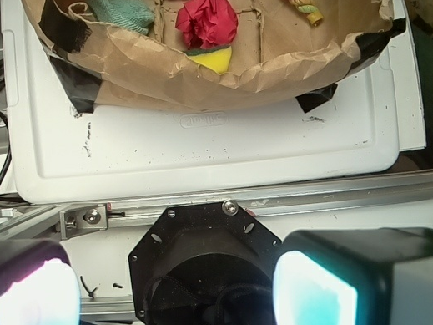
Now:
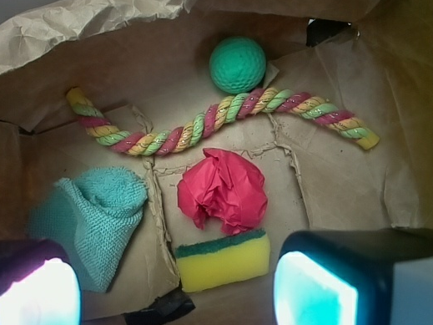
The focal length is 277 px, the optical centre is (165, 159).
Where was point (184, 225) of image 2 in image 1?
[176, 45]
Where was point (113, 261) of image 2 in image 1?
hidden
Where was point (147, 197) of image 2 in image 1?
[153, 20]
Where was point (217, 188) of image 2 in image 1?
[205, 8]
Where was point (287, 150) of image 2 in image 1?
[258, 13]
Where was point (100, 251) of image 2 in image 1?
hidden
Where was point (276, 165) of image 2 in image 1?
[248, 24]
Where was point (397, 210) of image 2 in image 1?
[323, 67]
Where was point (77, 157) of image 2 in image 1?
out of view
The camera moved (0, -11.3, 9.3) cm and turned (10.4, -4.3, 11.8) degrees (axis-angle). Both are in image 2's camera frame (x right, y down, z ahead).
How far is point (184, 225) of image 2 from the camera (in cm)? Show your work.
Same point in image 1: (176, 45)
Lens distortion: small
With the camera's turn undone = (176, 45) rotated by (-10.4, 4.3, -11.8) degrees = (178, 98)
Parallax in y = 98 - 225 = -127 px
Pixels from centre = 98 - 159 = -61 px
Depth = (focal length * move down - pixels from centre * move ahead) / parallax = (277 * (-11.3) - (-61) * 9.3) / (-127) = (-3130.1 - (-567.3)) / (-127) = -2562.8 / (-127) = 20.2 cm
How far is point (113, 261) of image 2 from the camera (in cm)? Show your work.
Same point in image 1: hidden, so can't triangulate
Depth ~ 19.0 cm
